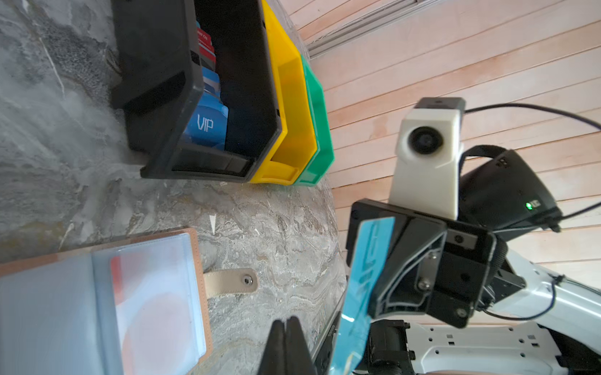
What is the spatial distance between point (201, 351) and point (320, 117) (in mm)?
397

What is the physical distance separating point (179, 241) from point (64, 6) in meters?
0.17

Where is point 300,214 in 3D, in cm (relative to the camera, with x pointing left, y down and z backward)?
(0.2, 5.1, -47.2)

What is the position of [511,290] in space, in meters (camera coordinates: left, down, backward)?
(-0.235, 0.108, -0.286)

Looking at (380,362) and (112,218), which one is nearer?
(112,218)

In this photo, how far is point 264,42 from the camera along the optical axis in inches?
9.80

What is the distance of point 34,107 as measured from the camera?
4.96 inches

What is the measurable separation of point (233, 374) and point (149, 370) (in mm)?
105

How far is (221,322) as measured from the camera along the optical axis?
0.748 ft

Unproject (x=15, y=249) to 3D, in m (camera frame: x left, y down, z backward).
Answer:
(0.141, 0.029, -0.109)

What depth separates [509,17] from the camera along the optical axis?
688 mm

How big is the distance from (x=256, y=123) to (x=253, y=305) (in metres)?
0.19

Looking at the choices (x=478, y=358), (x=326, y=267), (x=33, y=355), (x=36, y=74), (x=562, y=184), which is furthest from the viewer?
(x=562, y=184)

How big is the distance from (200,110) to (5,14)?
0.400 feet

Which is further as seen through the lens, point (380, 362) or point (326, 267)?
point (326, 267)

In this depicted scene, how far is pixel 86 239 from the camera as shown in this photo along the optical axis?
13.7 cm

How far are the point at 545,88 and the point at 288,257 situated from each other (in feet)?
2.54

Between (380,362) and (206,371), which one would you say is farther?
(380,362)

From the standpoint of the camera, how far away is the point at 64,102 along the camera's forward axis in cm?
14.0

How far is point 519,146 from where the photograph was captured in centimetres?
68.1

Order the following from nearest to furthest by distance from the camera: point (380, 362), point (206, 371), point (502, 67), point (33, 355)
point (33, 355) → point (206, 371) → point (380, 362) → point (502, 67)

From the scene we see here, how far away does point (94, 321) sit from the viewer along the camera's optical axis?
0.13m

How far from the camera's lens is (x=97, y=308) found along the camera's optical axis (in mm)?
129
